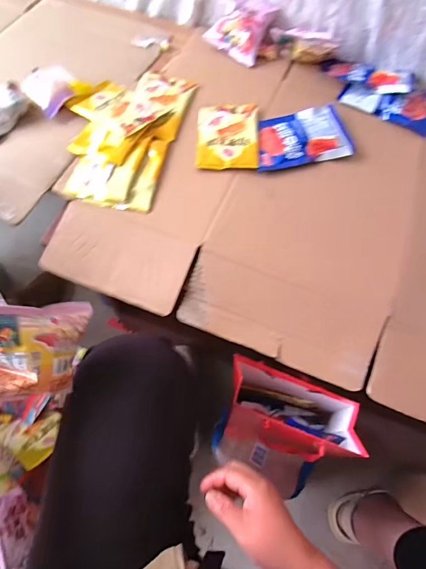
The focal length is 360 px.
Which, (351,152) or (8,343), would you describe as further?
(351,152)

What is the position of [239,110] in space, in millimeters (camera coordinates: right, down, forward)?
(48, -317, 655)

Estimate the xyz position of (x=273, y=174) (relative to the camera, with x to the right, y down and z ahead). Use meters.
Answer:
(0.103, -0.185, 0.606)

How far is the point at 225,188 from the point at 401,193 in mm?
279

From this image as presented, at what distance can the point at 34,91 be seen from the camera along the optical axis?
2.078ft

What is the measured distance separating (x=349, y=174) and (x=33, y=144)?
53.9 centimetres

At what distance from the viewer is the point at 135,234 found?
0.557m

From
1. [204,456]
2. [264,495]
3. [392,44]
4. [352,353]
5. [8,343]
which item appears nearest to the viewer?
[8,343]

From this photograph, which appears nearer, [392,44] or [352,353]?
[352,353]

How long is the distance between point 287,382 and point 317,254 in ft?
0.656

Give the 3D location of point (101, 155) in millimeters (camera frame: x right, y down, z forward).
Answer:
(-183, -211, 587)

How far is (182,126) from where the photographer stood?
0.635 m

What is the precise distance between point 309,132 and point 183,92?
24.7 centimetres

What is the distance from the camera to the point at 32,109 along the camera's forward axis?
0.626 m

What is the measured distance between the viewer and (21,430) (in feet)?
2.242

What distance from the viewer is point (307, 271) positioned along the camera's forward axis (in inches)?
21.34

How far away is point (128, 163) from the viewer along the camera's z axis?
1.916 ft

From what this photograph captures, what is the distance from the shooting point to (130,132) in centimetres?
60.3

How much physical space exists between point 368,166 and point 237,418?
53.0 centimetres

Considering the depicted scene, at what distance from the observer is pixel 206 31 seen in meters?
0.737

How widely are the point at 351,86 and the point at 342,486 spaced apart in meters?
0.929

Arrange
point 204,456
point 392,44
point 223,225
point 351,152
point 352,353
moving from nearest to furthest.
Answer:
1. point 352,353
2. point 223,225
3. point 351,152
4. point 392,44
5. point 204,456

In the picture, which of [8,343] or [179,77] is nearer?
[8,343]
